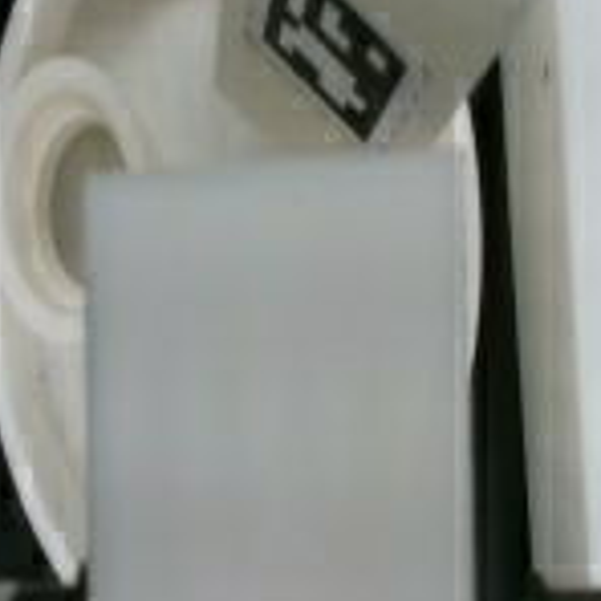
Give the 3D distance separating the surface at 517,2 and the surface at 140,322. Round it.
4 cm
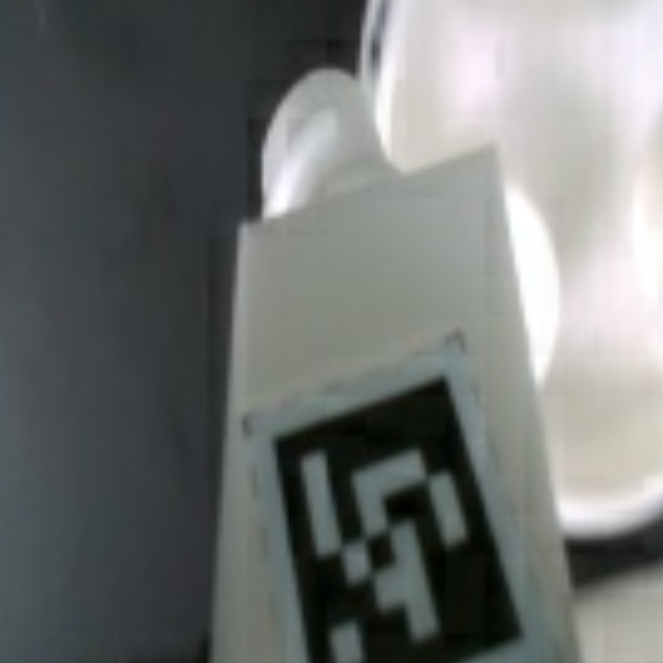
Give the 3D distance separating the surface at 200,467 and the surface at 205,393. Round it.
1 cm
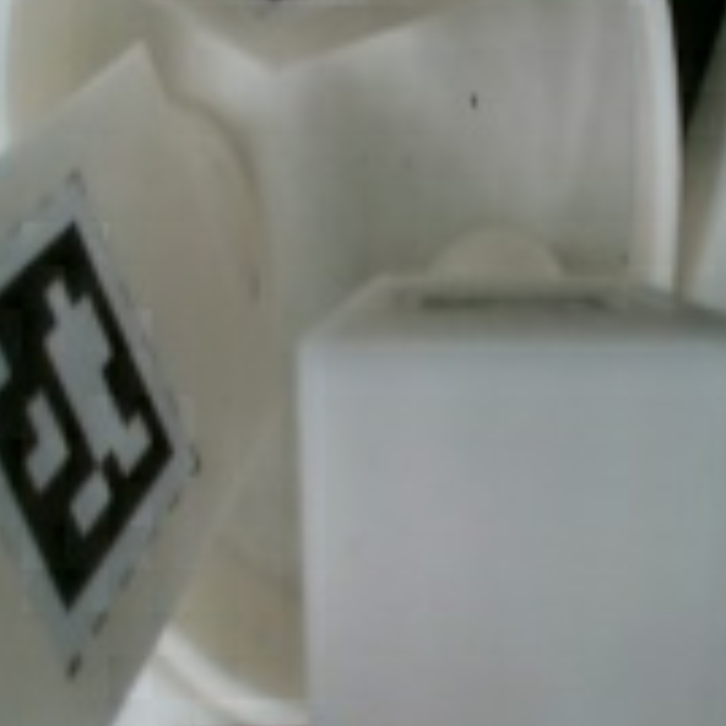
Give the 3D distance separating the surface at 13,94 and the surface at 398,46. Round it.
6 cm
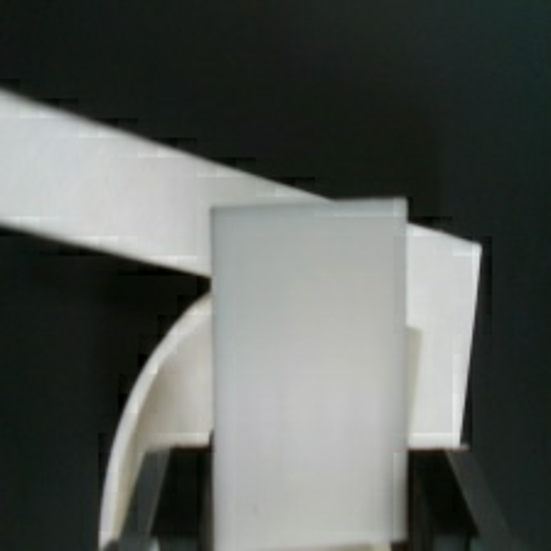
Give the 3D distance separating the surface at 264,175 and the surface at 163,141. Round it.
4 cm
